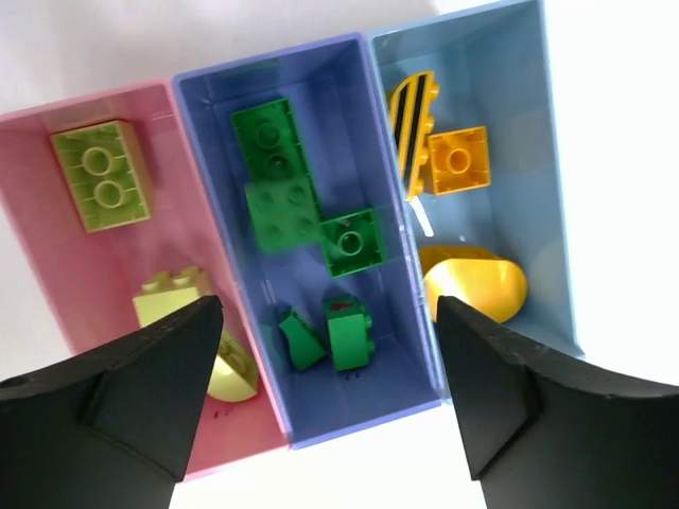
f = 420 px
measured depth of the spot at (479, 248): 25 centimetres
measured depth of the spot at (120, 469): 8 centimetres
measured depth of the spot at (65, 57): 21 centimetres
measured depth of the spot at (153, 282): 21 centimetres
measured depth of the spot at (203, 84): 16 centimetres
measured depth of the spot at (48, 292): 16 centimetres
